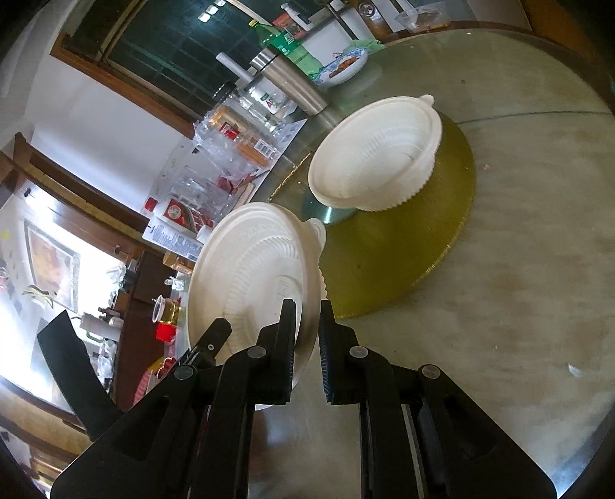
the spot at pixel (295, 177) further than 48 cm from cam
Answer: nope
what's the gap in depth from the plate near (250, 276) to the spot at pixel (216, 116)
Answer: about 22.5 cm
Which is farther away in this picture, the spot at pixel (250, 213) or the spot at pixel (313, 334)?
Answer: the spot at pixel (250, 213)
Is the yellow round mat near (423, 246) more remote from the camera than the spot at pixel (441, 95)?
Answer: nope
